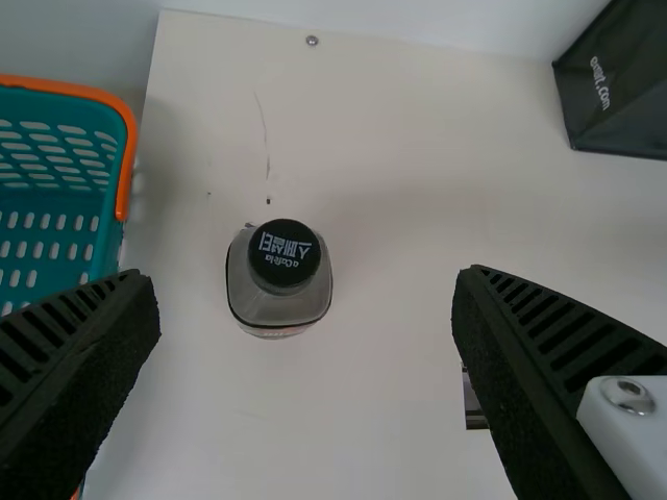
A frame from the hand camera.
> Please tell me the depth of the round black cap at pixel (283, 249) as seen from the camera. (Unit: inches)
approx. 8.4 inches
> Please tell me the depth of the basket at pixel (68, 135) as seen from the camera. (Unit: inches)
approx. 15.8 inches
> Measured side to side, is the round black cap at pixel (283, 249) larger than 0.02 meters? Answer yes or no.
yes
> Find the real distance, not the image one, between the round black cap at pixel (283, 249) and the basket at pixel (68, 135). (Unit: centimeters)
approx. 32.2 centimeters
